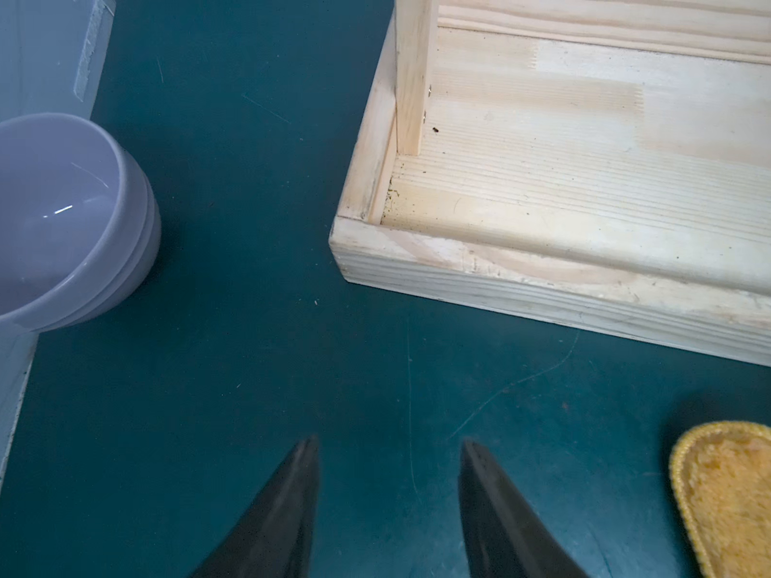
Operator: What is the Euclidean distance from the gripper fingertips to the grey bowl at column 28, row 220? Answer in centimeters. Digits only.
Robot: 26.9
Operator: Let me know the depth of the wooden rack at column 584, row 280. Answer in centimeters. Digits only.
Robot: 15.1
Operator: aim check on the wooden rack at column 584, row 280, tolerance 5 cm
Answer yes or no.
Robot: No
